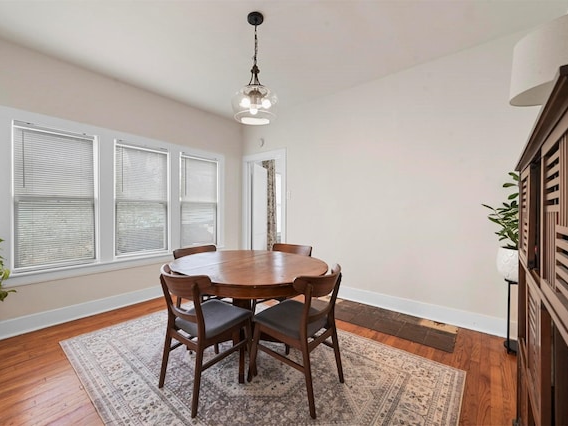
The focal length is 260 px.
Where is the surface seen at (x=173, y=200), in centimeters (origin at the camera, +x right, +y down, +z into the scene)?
(-164, -19, 376)

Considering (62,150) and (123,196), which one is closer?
(62,150)

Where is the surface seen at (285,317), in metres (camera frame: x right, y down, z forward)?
(0.00, 0.71, 1.77)

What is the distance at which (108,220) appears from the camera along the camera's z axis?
307 cm

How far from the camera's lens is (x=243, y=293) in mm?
1527

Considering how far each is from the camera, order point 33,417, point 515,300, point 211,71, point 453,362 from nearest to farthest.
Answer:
point 33,417 → point 453,362 → point 515,300 → point 211,71

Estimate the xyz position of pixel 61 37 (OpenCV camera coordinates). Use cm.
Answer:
(-207, -163, 231)

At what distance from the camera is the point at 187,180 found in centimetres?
399

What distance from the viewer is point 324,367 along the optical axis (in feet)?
6.53

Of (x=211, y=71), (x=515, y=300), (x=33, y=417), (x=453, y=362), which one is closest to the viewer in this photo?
(x=33, y=417)

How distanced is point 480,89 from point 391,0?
133 centimetres

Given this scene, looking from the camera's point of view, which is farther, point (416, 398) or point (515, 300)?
point (515, 300)

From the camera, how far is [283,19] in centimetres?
218

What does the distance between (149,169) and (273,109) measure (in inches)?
87.4

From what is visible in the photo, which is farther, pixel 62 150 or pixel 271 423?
pixel 62 150

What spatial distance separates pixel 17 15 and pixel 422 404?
13.7 feet

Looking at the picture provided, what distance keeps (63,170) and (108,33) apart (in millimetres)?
1506

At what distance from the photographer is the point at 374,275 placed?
3348 mm

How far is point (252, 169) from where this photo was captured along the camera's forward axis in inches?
191

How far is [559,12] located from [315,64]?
6.49ft

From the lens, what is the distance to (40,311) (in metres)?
2.54

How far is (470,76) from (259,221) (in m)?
3.70

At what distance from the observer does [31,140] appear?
2537mm
